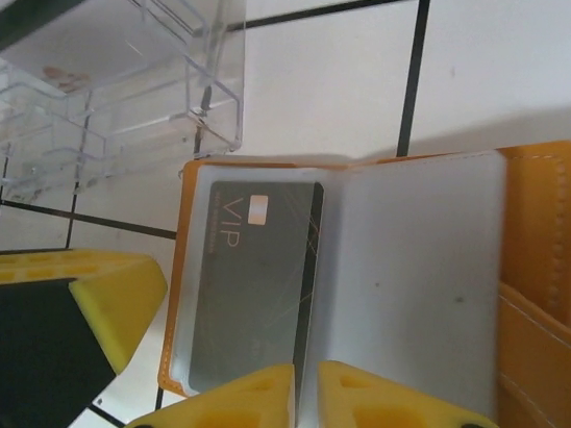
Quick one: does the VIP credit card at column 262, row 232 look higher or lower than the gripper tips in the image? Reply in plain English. The VIP credit card at column 262, row 232 is higher in the image.
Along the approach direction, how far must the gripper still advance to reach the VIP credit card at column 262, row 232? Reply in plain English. The fingertips would draw level with the VIP credit card at column 262, row 232 after a forward move of 7.2cm.
